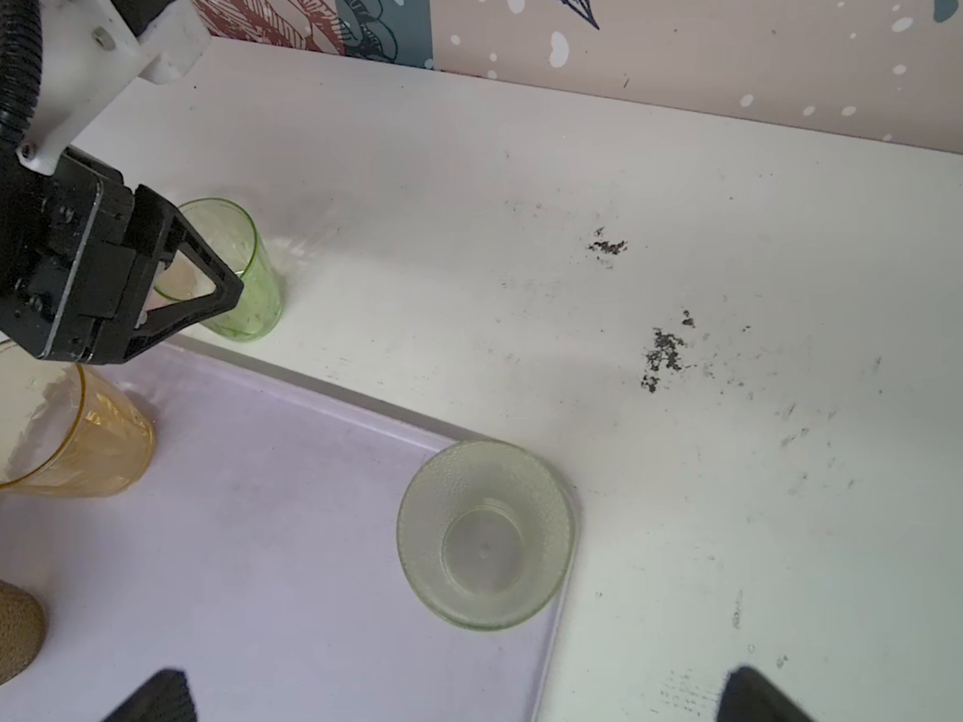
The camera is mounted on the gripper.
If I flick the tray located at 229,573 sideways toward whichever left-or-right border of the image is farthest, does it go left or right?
right
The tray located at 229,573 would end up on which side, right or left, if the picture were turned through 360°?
left
